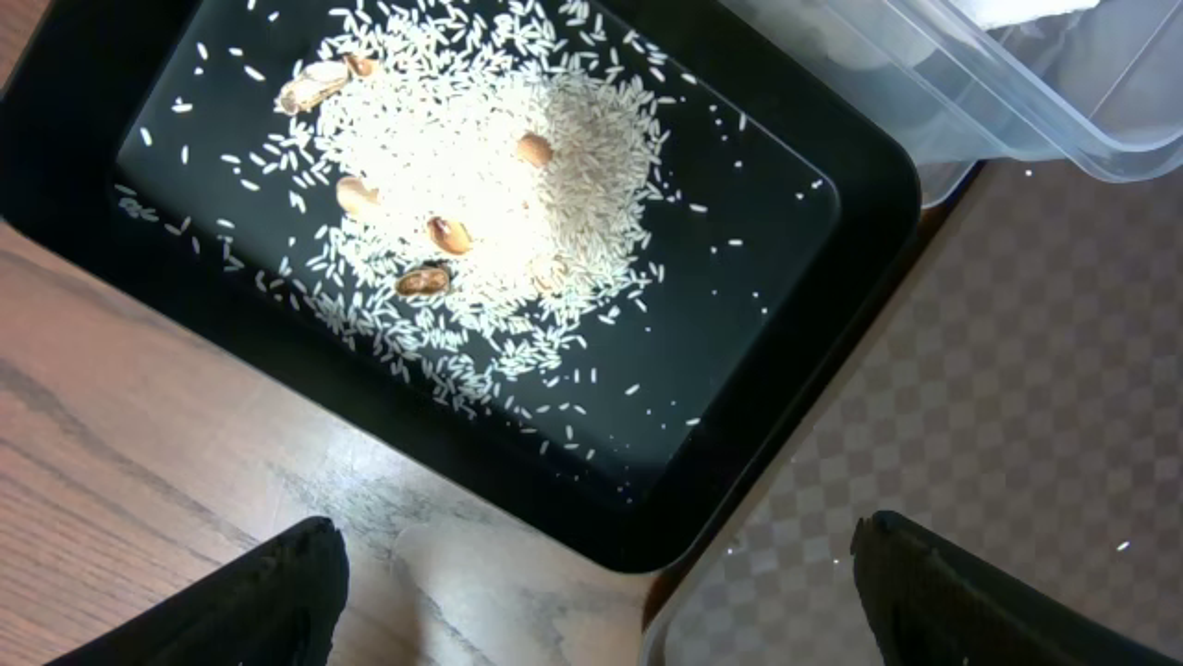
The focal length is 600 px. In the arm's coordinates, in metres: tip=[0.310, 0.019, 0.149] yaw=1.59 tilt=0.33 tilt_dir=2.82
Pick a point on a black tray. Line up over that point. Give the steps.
Black tray: at (732, 359)
Going straight down, the gripper lands at: (551, 359)
Error right in the image ≈ 0.077 m
Error up in the image ≈ -0.001 m
Image right, in the arm's axes = (cos(yaw), sin(yaw)) = (cos(1.59), sin(1.59)) = (-0.019, 1.000)
Image up, in the arm's axes = (-sin(yaw), cos(yaw)) = (-1.000, -0.019)
Move = error right × image right + error up × image up = 0.077 × (-0.019, 1.000) + (-0.001) × (-1.000, -0.019) = (0.000, 0.077) m
Goal = tip + move = (0.310, 0.019) + (0.000, 0.077) = (0.310, 0.096) m
Length of the move = √(0.000² + 0.077²) = 0.077 m
Lined up already (within 0.02 m)? 0.077 ≥ 0.02, so no
